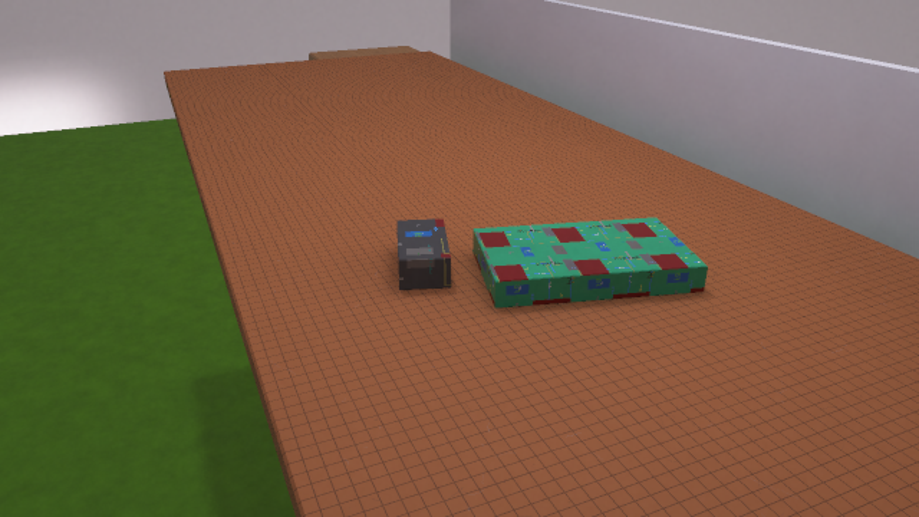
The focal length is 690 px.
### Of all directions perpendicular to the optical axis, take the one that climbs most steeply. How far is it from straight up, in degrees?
26 degrees

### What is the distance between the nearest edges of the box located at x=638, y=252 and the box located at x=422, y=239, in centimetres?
2.8 centimetres

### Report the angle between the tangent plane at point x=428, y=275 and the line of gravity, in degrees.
0 degrees

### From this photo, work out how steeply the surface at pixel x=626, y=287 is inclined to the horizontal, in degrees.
90 degrees

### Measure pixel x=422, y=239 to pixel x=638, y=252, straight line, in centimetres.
19.8 centimetres

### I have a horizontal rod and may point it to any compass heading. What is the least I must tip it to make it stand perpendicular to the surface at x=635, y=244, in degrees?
90 degrees

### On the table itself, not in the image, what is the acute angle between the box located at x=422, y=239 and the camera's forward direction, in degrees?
5 degrees

